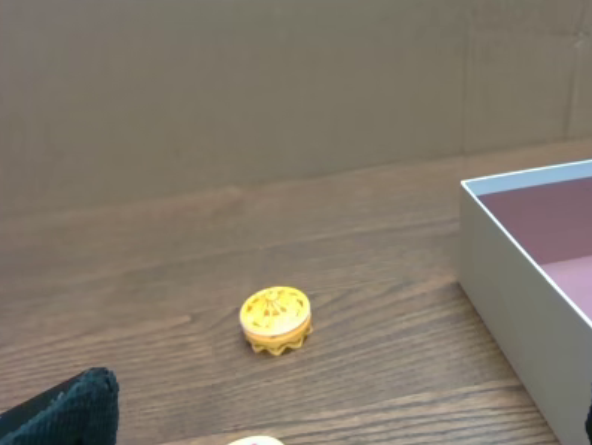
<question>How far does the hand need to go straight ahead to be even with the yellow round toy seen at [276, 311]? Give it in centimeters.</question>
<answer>Close to 21.4 centimeters.</answer>
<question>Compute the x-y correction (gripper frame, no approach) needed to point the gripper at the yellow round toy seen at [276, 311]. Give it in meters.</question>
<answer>It's 0.057 meters left and 0.138 meters down.</answer>
